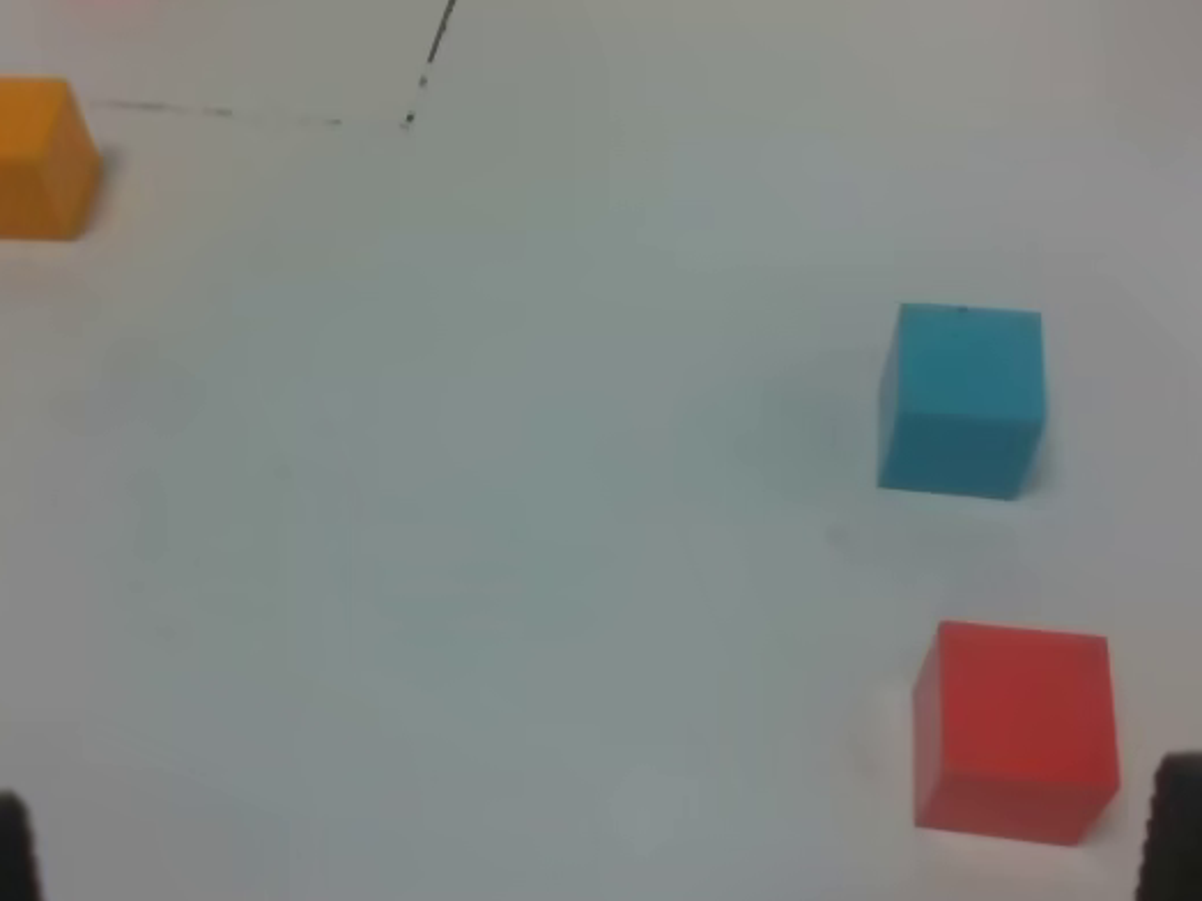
In top-left-origin pixel coordinates, would checking whether the y of the red cube near [1019, 729] is below the y of the blue cube near [961, 401] numerically return true? no
For someone behind the camera facing the same way, is the red cube near [1019, 729] on their right-hand side? yes
Taking the top-left corner as the origin, which would have the minimum y pixel coordinate, the blue cube near [961, 401] or the red cube near [1019, 729]? the blue cube
